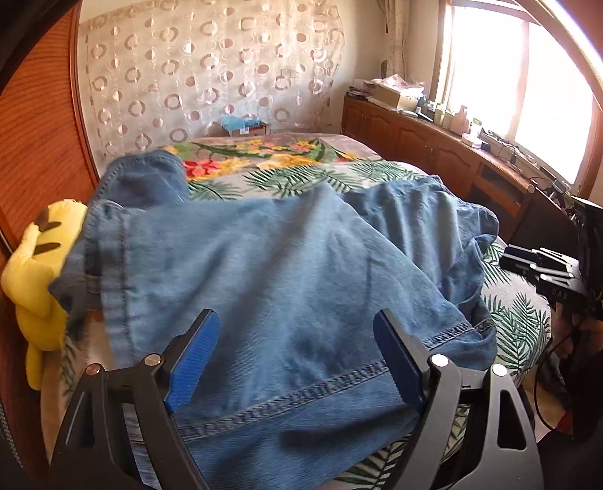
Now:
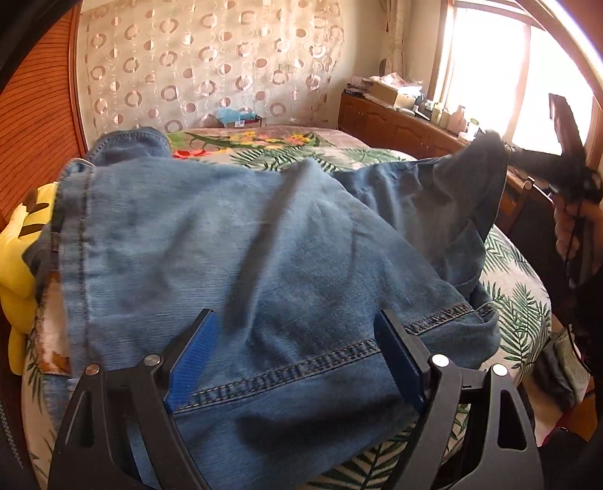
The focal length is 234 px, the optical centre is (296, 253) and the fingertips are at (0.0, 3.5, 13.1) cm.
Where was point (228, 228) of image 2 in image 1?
[255, 262]
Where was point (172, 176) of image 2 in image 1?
[203, 219]
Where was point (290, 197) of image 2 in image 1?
[309, 228]
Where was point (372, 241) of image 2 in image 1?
[384, 268]
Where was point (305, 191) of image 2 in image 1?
[323, 221]
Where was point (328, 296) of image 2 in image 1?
[348, 321]
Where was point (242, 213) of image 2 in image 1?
[266, 245]
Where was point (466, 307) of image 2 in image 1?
[465, 326]
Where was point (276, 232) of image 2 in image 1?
[299, 263]
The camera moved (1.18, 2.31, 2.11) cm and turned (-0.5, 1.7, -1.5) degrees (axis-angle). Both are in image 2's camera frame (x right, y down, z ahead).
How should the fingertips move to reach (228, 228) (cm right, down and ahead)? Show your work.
In image 1: (255, 262)
Lens distortion: small
Corrected for the turn = (255, 262) rotated by (0.5, -1.7, 1.5) degrees = (248, 259)
Shift in y = 259 - 228 = 31 px
Pixels from centre = 259 - 253 = 6 px
Depth = (focal length * move down - pixels from centre * move ahead) / shift = (234 * 2.31 - 6 * 2.11) / 31 = (540.54 - 12.66) / 31 = 527.88 / 31 = 17.0 cm
Right of the camera ≈ -5.1 cm
Down from the camera ≈ -1.9 cm
From the fingertips = (right, down, depth) - fingertips = (-5.1, -1.9, 17.0) - (0.0, 3.5, 13.1) = (-5.1, -5.4, 3.9) cm
Would the fingertips close on that exact spot? no
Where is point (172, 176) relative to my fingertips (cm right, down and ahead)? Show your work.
In image 1: (203, 219)
Lens distortion: too large to triangulate
Depth ≈ 14.6 cm
Right of the camera ≈ -9.0 cm
Down from the camera ≈ -5.6 cm
From the fingertips = (right, down, depth) - fingertips = (-9.0, -5.6, 14.6) - (0.0, 3.5, 13.1) = (-9.0, -9.1, 1.5) cm
Would the fingertips close on that exact spot? no
